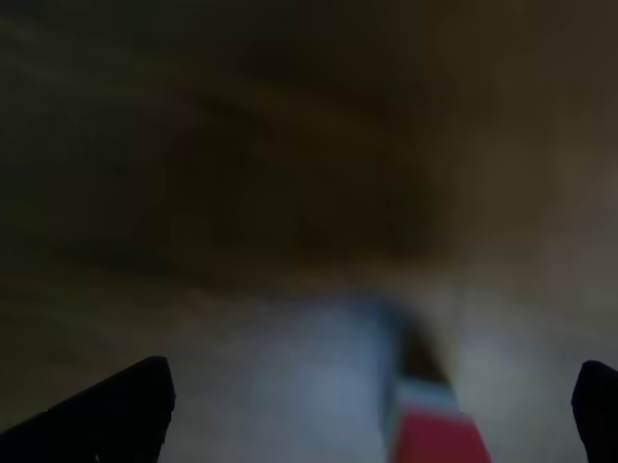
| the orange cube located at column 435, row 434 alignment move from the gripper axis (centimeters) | 2 right, 4 down |
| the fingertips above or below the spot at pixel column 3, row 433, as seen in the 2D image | above |
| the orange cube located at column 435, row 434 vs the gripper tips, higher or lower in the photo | lower |
